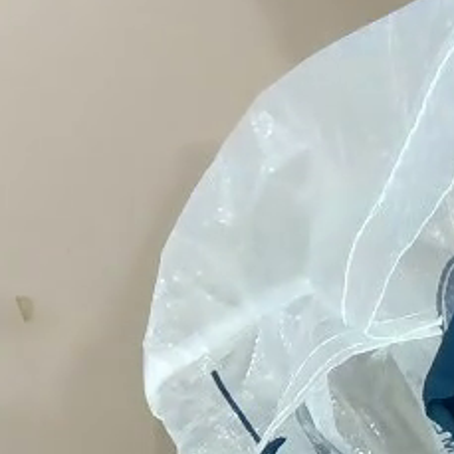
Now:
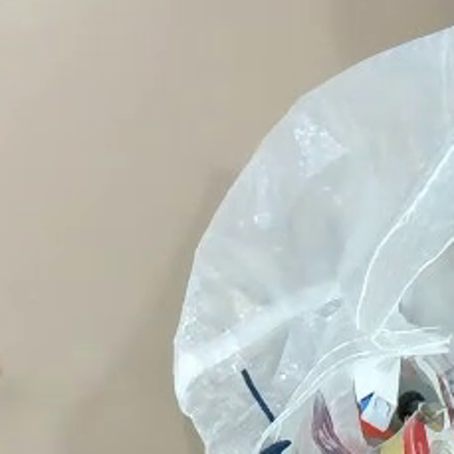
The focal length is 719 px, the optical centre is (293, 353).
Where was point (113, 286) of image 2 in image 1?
[144, 240]
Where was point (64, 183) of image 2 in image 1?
[105, 138]
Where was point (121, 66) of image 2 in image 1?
[170, 30]
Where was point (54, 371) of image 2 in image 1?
[79, 316]
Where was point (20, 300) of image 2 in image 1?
[53, 246]
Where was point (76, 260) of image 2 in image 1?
[110, 213]
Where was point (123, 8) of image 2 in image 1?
out of view
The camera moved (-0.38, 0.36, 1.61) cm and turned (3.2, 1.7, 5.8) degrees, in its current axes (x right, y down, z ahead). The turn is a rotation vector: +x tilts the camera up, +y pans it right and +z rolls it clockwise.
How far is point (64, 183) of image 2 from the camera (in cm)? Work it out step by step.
Match in image 1: (105, 138)
Lens distortion: too large to triangulate
Depth ≈ 33.9 cm
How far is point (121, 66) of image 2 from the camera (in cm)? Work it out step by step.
Match in image 1: (170, 30)
Lens distortion: too large to triangulate
Depth ≈ 35.0 cm
